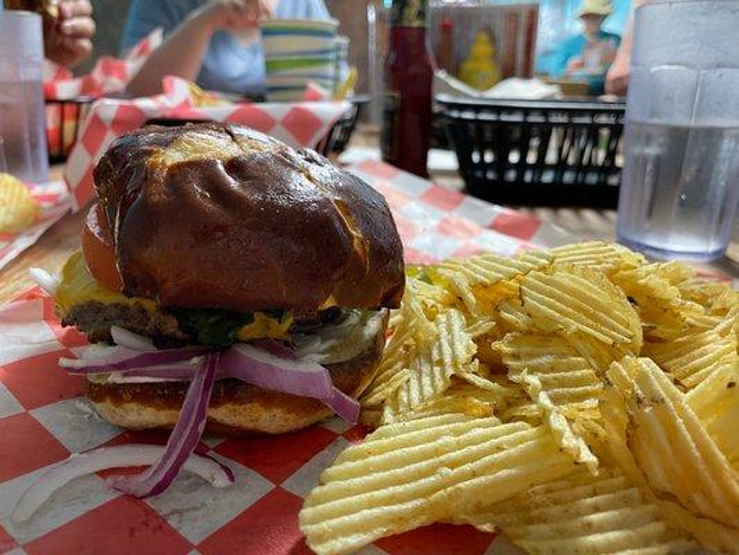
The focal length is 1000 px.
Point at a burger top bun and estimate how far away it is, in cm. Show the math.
Location: (244, 224)
Edges: (94, 182), (402, 262)
Size in pixels = √((402 − 94)² + (262 − 182)²) = 318 px
Real size ≈ 11.5 cm
Depth = focal length × real size ÷ size in pixels = 1000 × 11.5 ÷ 318 = 36.2 cm
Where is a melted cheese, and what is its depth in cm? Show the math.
Location: (99, 293)
Edges: (60, 282), (287, 332)
Size in pixels = √((287 − 60)² + (332 − 282)²) = 232 px
Real size ≈ 9.2 cm
Depth = focal length × real size ÷ size in pixels = 1000 × 9.2 ÷ 232 = 39.7 cm
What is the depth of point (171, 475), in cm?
35.0
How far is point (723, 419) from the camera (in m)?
0.339
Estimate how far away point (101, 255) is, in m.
0.388
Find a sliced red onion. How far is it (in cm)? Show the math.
Location: (104, 464)
Edges: (18, 500), (226, 466)
Size in pixels = √((226 − 18)² + (500 − 466)²) = 211 px
Real size ≈ 7.5 cm
Depth = focal length × real size ÷ size in pixels = 1000 × 7.5 ÷ 211 = 35.5 cm
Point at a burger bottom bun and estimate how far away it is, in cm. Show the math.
Location: (232, 400)
Edges: (99, 411), (370, 380)
Size in pixels = √((370 − 99)² + (411 − 380)²) = 273 px
Real size ≈ 10.3 cm
Depth = focal length × real size ÷ size in pixels = 1000 × 10.3 ÷ 273 = 37.7 cm
